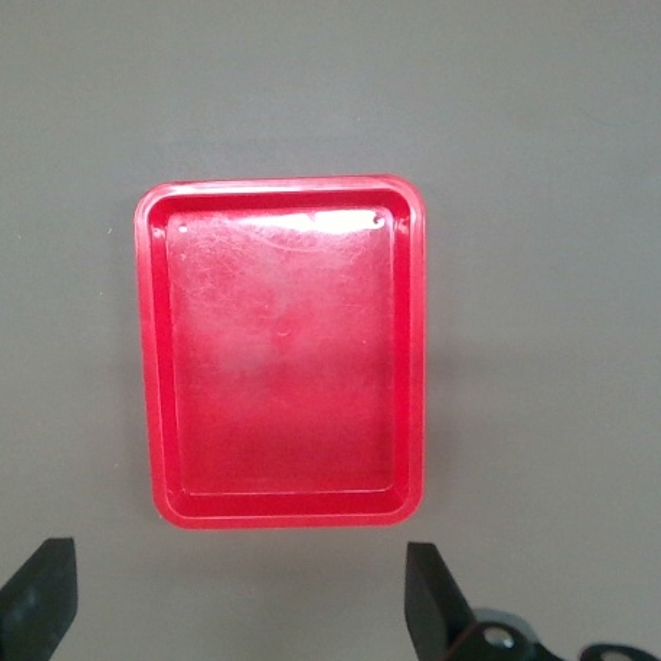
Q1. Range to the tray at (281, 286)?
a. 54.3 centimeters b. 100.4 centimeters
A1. a. 54.3 centimeters

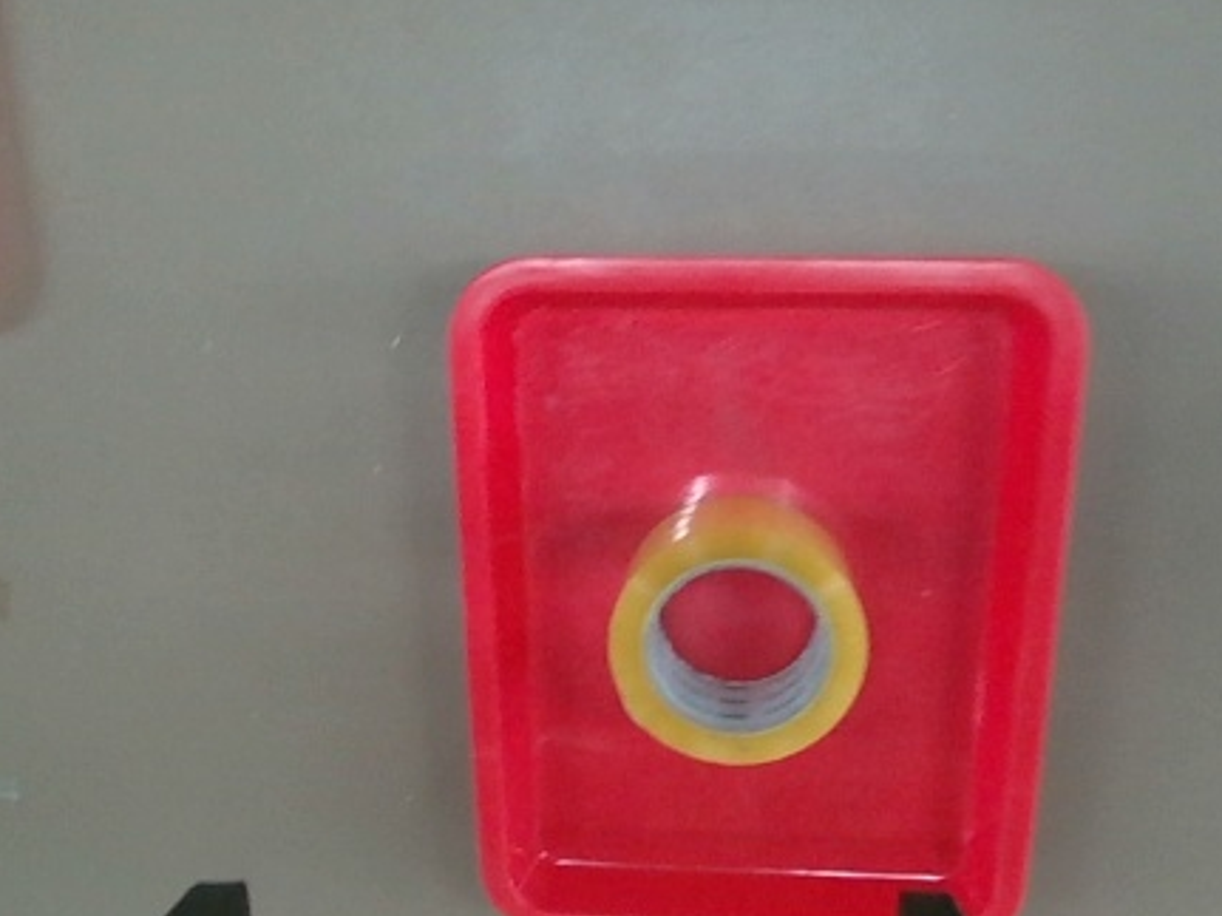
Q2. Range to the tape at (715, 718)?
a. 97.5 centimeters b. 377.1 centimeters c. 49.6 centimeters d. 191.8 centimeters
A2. c. 49.6 centimeters

